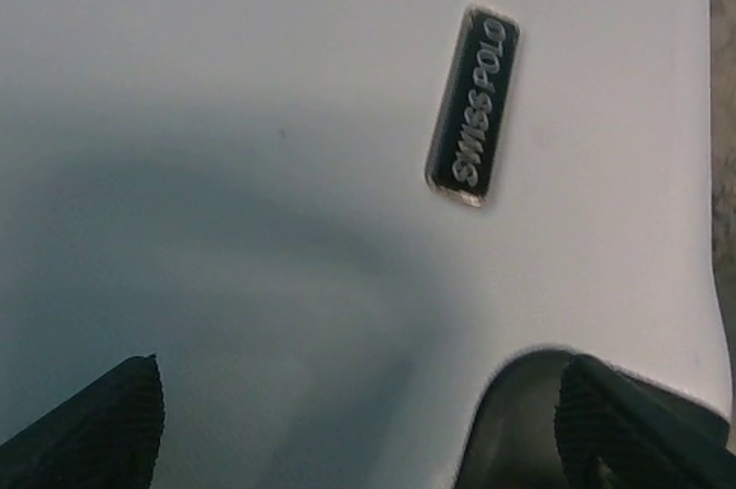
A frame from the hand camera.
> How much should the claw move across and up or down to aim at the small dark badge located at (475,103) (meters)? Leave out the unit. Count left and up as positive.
(-0.027, 0.027)
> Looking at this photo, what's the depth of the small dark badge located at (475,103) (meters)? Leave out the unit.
0.139
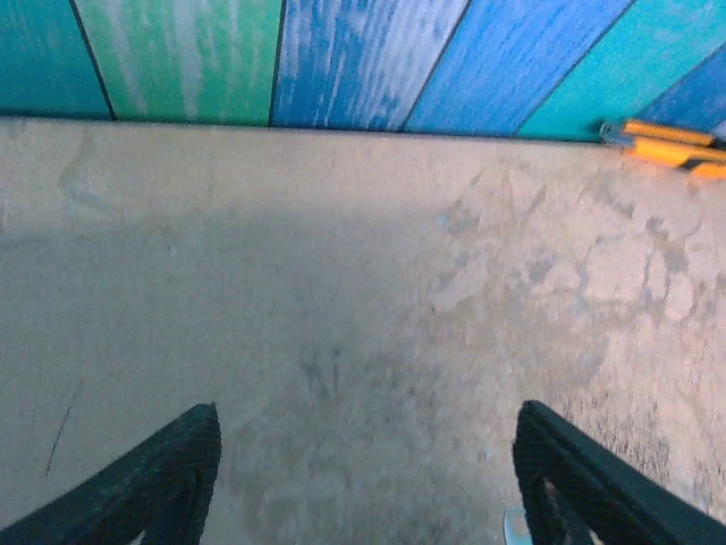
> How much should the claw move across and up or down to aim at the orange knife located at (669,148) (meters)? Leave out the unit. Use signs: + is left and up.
(-0.240, 0.003)
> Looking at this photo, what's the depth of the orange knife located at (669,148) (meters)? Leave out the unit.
0.349
